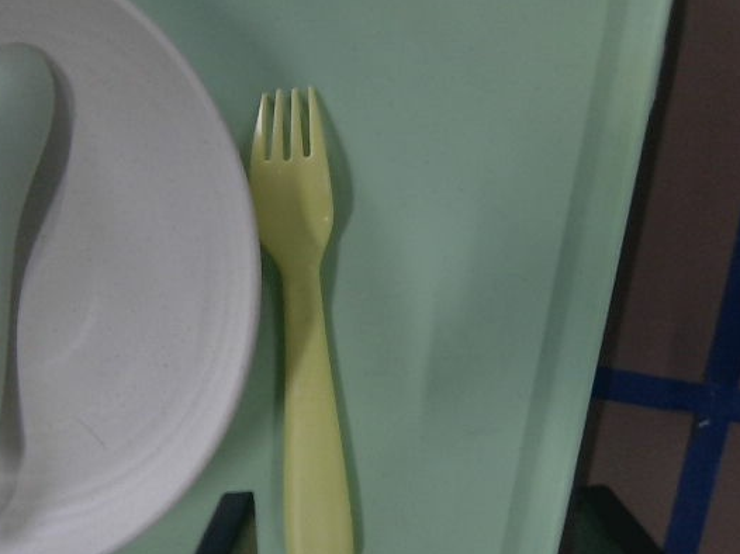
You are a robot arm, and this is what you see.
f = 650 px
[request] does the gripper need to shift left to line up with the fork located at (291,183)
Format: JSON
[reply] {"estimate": true}
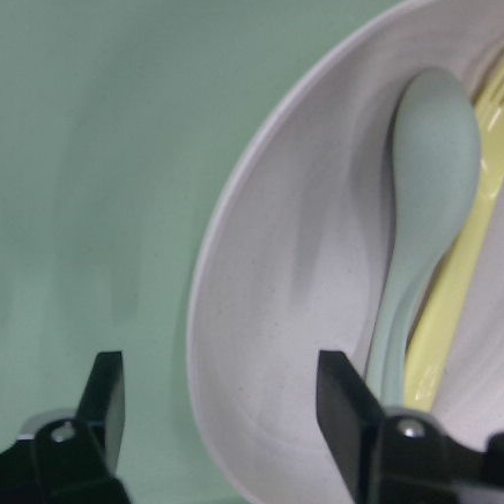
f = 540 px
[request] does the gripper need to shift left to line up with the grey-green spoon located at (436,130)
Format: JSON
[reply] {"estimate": false}
